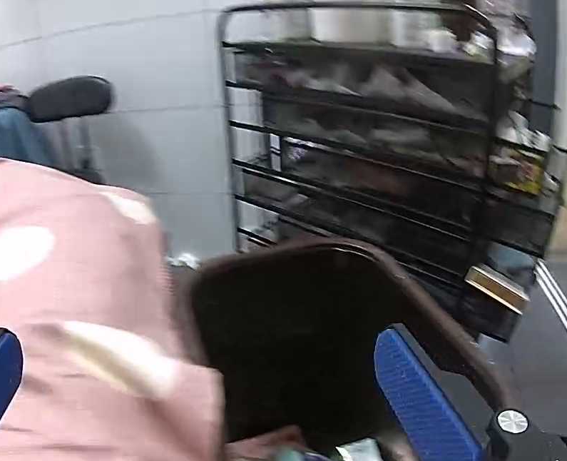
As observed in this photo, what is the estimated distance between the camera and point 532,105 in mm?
693

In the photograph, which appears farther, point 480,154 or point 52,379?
point 480,154

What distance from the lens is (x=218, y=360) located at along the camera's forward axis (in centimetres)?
46.4

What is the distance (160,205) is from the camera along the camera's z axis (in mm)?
1480

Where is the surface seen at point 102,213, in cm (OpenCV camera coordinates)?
(-17.6, -1.6, 40.2)

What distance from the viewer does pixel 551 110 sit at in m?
0.676

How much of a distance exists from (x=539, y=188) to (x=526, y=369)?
0.787 meters

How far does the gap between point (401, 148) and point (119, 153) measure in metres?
1.084

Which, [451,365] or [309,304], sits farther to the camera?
[309,304]

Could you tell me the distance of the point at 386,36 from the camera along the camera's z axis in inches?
23.94

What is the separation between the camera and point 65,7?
1.155 metres

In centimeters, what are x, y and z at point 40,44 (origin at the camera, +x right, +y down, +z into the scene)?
(-79.6, -63.0, 121.4)

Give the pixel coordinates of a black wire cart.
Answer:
[376, 148]

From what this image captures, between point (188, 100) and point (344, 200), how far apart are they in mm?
778

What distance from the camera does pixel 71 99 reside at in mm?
1188

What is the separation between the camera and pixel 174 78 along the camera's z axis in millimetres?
1271

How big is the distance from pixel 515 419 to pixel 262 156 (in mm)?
762

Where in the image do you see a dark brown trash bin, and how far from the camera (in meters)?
[441, 320], 0.342 meters

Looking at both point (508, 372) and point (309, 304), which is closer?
point (309, 304)
